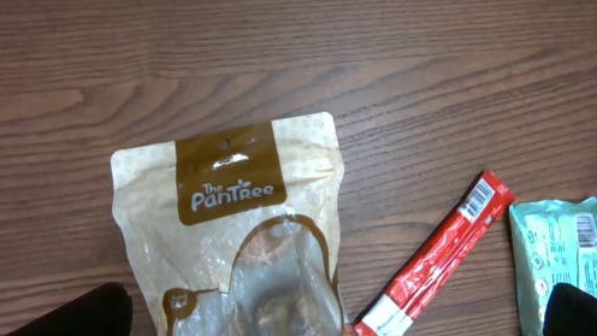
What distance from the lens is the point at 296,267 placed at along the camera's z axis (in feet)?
0.875

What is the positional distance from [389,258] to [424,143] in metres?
0.092

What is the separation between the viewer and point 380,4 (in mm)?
305

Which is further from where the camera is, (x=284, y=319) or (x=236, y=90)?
(x=236, y=90)

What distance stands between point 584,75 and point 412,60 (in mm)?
155

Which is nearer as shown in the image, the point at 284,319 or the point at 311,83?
the point at 284,319

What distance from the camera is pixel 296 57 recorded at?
11.70 inches

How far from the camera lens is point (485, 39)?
30.8cm

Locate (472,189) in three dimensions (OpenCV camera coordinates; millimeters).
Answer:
(134, 17, 289)

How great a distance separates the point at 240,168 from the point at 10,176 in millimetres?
154

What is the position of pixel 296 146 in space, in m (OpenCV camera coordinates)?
(-0.001, -0.015, 0.282)

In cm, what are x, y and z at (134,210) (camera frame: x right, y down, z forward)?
(-10.7, 2.8, 26.5)

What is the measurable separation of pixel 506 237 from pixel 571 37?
0.182 m

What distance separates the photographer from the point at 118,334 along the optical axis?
93 mm

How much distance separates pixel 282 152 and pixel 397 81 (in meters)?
0.108

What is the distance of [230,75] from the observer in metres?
0.293

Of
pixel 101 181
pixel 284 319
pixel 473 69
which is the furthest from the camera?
pixel 473 69

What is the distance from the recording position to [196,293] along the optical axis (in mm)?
264

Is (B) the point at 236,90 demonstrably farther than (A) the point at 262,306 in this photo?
Yes

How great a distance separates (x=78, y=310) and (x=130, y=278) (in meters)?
0.215

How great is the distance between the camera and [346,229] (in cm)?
28.9

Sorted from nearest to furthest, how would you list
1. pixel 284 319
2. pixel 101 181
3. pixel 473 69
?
1. pixel 284 319
2. pixel 101 181
3. pixel 473 69

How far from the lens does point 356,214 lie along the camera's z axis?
11.45 inches
